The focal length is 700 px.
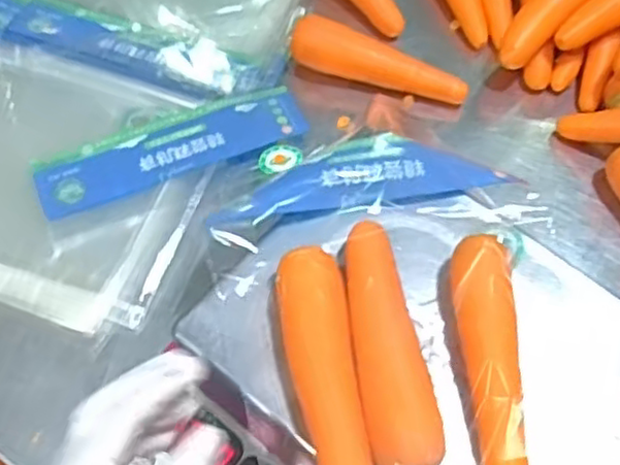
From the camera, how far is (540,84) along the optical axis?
0.697 meters

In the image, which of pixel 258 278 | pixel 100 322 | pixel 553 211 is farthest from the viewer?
pixel 553 211

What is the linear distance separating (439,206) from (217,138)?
0.242m

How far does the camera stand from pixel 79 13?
732mm

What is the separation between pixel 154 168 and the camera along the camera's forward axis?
641 millimetres

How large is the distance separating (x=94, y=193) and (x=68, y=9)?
22.8 centimetres

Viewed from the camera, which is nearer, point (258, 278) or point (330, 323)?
point (330, 323)

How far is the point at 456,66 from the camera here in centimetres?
72.9

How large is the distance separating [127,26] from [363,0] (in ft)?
0.805

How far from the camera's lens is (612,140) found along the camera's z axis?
638mm

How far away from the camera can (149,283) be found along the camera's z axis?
1.953 ft

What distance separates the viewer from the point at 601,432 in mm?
448

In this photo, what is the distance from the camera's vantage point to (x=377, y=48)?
68.3 centimetres

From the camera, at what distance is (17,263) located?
600mm

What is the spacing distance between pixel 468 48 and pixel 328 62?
0.161 meters

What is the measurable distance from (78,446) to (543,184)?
0.485 meters

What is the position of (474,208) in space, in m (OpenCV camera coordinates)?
(0.121, -0.017, 0.509)

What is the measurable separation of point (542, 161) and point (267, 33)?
0.312 m

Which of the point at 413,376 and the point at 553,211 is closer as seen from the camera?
the point at 413,376

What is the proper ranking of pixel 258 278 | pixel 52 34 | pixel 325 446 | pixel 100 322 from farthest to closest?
1. pixel 52 34
2. pixel 100 322
3. pixel 258 278
4. pixel 325 446

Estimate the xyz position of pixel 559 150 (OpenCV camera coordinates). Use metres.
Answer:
(0.247, -0.081, 0.676)

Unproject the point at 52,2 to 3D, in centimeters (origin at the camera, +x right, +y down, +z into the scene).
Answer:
(-26.5, -23.7, 73.8)

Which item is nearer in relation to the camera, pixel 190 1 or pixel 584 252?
pixel 584 252
